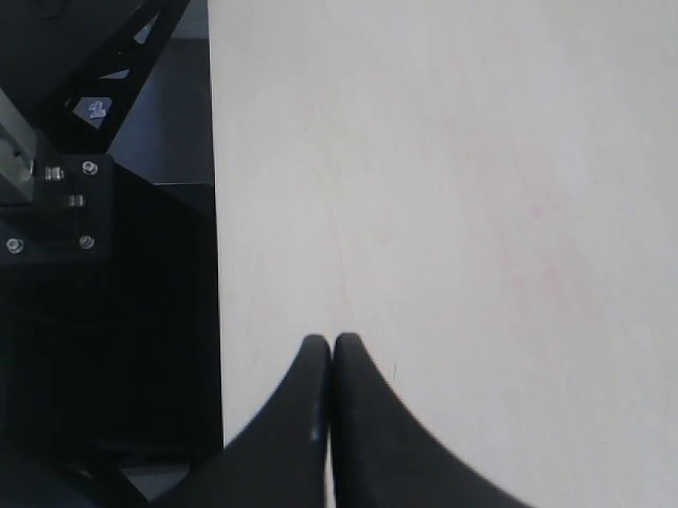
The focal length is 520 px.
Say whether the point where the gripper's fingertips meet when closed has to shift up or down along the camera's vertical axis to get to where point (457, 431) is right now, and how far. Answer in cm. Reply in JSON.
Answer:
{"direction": "down", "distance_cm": 10.0}

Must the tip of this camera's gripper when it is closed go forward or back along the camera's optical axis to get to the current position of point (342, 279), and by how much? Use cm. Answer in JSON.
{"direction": "forward", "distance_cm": 25.6}

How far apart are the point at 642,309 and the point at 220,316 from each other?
312mm

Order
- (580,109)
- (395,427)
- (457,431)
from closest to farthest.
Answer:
(395,427) → (457,431) → (580,109)

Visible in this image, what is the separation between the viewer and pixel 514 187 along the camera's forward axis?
421mm

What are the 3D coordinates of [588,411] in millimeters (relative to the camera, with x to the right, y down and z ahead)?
(174, 124, 365)

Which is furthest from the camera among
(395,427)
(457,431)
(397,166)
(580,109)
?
(580,109)

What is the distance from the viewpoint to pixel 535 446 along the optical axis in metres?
0.35

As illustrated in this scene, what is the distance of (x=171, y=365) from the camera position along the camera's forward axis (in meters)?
0.46

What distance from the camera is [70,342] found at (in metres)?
0.41

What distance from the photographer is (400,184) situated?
408 mm

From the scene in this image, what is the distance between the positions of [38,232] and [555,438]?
1.207ft

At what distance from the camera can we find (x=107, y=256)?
35.4 cm

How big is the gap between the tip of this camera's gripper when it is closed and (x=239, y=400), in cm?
24.2

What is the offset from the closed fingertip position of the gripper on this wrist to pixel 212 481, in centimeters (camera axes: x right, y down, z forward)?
(-1.5, -0.2, -5.6)

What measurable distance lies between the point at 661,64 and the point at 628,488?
37.3cm

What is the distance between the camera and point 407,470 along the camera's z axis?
0.07m

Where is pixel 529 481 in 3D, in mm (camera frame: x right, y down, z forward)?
(125, 162, 344)

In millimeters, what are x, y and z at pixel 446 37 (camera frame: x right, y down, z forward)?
(96, -174, 466)

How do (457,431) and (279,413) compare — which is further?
(457,431)

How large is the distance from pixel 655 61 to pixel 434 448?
53.7cm

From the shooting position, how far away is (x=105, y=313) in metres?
0.43

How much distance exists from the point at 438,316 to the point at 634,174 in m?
0.22

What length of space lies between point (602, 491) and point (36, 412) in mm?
403

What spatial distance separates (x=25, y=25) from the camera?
419 millimetres

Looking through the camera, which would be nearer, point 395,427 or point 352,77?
point 395,427

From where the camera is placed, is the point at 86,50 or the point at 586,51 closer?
the point at 86,50
